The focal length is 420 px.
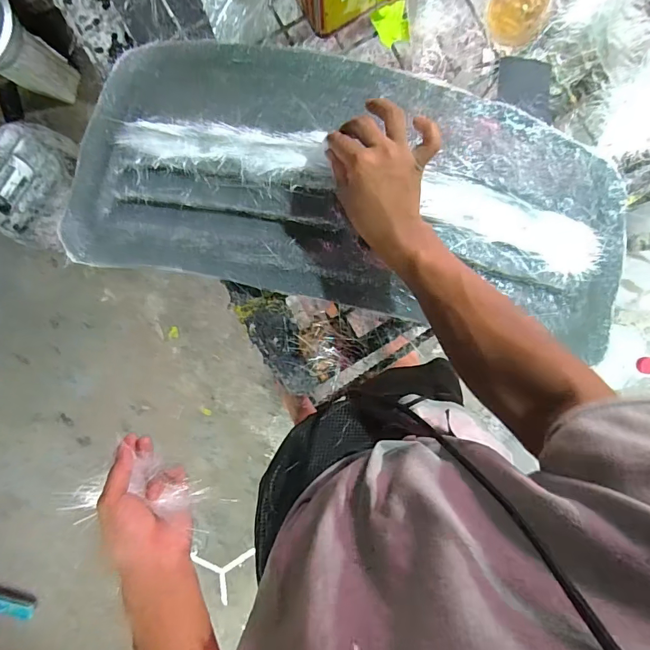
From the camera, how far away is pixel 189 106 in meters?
0.480

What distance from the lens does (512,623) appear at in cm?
19.4

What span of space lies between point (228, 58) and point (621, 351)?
1167 millimetres

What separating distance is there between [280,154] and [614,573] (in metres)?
0.460

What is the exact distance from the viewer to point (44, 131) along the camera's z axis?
45.94 inches

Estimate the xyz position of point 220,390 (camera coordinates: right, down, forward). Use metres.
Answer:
(-0.343, 0.214, 1.391)

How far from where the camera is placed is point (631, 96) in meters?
0.512

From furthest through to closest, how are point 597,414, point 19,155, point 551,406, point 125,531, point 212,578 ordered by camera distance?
point 212,578 > point 19,155 > point 125,531 > point 551,406 > point 597,414

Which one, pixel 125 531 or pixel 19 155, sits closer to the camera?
pixel 125 531

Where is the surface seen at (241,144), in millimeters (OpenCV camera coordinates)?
(-95, -206, 482)

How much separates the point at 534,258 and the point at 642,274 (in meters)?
0.719

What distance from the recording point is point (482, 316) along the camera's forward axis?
0.376 metres

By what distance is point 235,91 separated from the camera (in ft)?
1.568

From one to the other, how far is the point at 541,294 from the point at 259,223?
35.2 centimetres

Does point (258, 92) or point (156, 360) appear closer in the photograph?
point (258, 92)

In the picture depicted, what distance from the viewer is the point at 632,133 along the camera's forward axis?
0.526 metres

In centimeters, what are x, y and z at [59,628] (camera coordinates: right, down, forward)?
(-93.4, 106.6, 149.0)

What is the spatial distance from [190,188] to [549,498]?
462 millimetres

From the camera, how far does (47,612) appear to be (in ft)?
4.856

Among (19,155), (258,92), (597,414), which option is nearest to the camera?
(597,414)

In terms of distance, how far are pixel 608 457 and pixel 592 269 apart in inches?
13.72

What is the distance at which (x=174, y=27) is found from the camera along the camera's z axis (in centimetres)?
51.3

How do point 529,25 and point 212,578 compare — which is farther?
point 212,578
